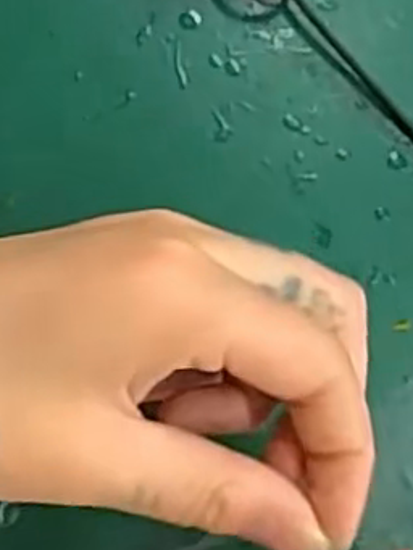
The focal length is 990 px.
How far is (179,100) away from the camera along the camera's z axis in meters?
0.29

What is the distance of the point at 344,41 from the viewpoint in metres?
0.29

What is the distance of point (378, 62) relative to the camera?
29.5 centimetres

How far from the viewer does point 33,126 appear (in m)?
0.29

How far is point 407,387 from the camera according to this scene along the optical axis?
0.936ft

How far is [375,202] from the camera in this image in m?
0.29

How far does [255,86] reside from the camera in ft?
0.96

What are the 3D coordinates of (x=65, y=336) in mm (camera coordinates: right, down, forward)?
(-30, 13, 208)

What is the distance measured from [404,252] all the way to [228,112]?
66 mm

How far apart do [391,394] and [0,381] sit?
0.12 m

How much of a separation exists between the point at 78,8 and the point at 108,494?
5.76 inches

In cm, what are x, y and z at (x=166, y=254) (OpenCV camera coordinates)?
(-0.8, -0.5, 20.9)

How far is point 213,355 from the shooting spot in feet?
0.70

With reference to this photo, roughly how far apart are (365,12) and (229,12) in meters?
0.04

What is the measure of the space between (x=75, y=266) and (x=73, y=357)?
19 millimetres

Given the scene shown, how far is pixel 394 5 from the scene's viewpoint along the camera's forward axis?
0.977 ft

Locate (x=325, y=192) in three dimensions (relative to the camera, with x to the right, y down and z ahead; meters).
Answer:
(0.035, -0.024, 0.293)
